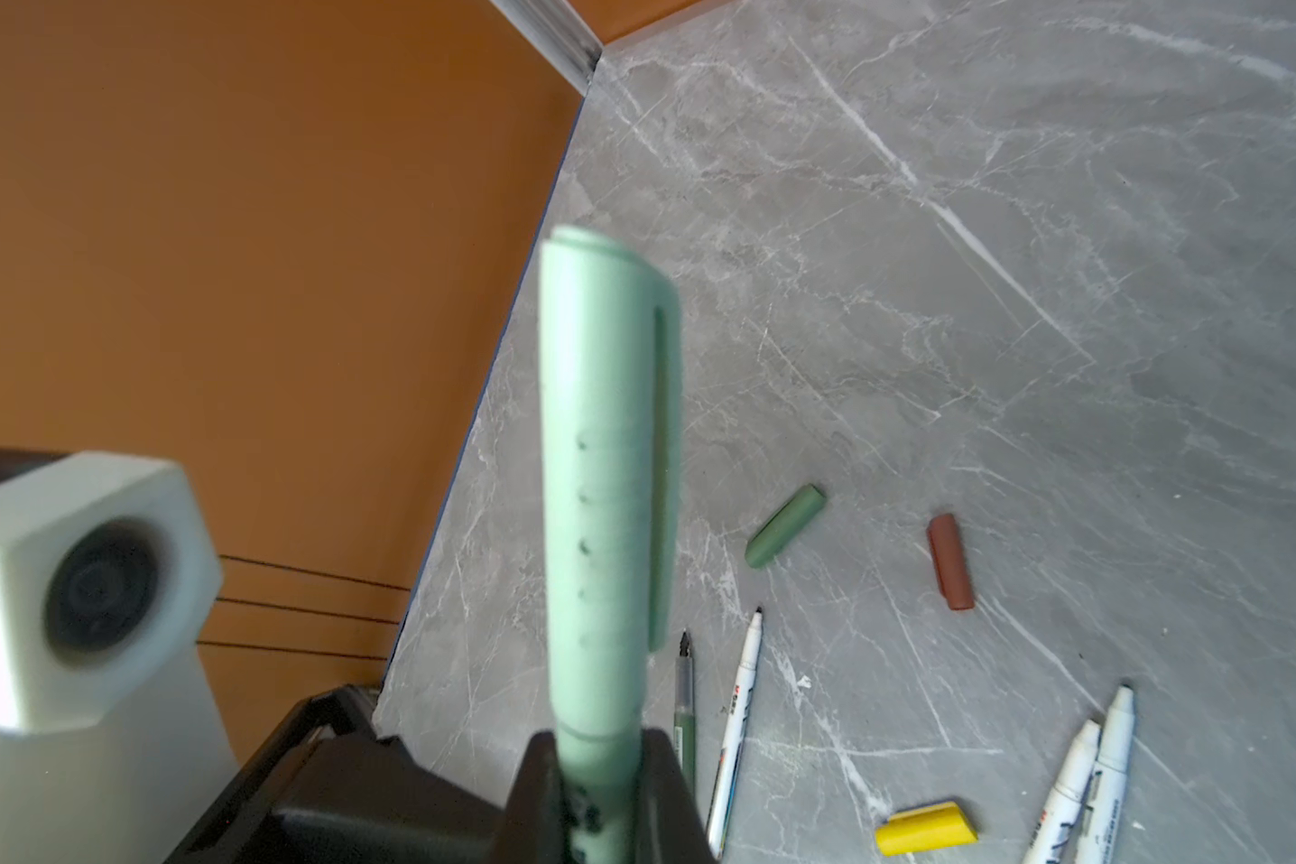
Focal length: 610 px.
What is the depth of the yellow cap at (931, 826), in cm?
25.7
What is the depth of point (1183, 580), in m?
0.243
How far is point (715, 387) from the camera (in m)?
0.432
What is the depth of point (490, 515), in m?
0.559
